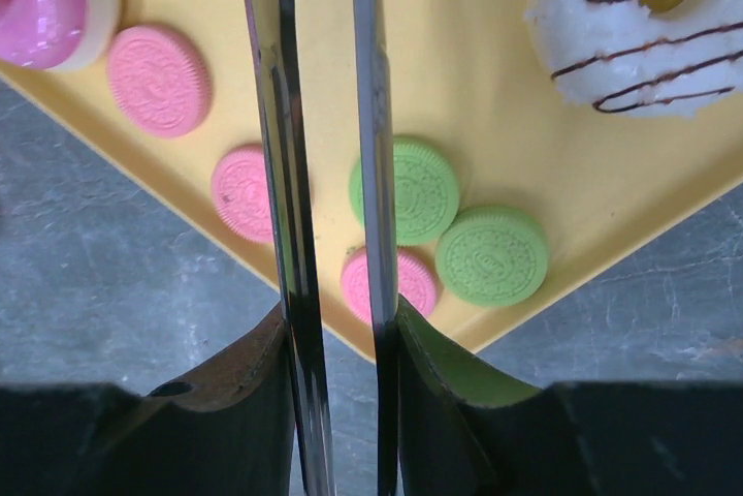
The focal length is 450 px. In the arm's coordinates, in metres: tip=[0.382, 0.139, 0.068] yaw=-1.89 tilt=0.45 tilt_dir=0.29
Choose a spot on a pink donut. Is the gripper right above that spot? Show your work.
Pink donut: pixel (18, 25)
Going straight down, the gripper lands at: (343, 301)
Gap right in the image ~ -0.126 m
Gap up in the image ~ 0.082 m
Image right, in the arm's axes = (cos(yaw), sin(yaw)) = (cos(-1.89), sin(-1.89)) = (-0.314, -0.949)
Image up, in the arm's axes = (-sin(yaw), cos(yaw)) = (0.949, -0.314)
Move = gap right * image right + gap up * image up = -0.126 * (-0.314, -0.949) + 0.082 * (0.949, -0.314) = (0.117, 0.094) m
Goal = tip + move = (0.382, 0.139) + (0.117, 0.094) = (0.499, 0.233) m
Distance to move = sqrt(0.117**2 + 0.094**2) = 0.150 m
Lined up (within 0.02 m)? 0.150 >= 0.02, so no
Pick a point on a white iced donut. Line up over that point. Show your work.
White iced donut: pixel (657, 52)
Going straight down, the gripper lands at: (343, 301)
Gap right in the image ~ 0.078 m
Gap up in the image ~ 0.077 m
Image right, in the arm's axes = (cos(yaw), sin(yaw)) = (cos(-1.89), sin(-1.89)) = (-0.314, -0.949)
Image up, in the arm's axes = (-sin(yaw), cos(yaw)) = (0.949, -0.314)
Move = gap right * image right + gap up * image up = 0.078 * (-0.314, -0.949) + 0.077 * (0.949, -0.314) = (0.049, -0.098) m
Goal = tip + move = (0.382, 0.139) + (0.049, -0.098) = (0.431, 0.041) m
Distance to move = sqrt(0.049**2 + (-0.098)**2) = 0.110 m
Lined up to begin with (within 0.02 m)? 0.110 >= 0.02, so no
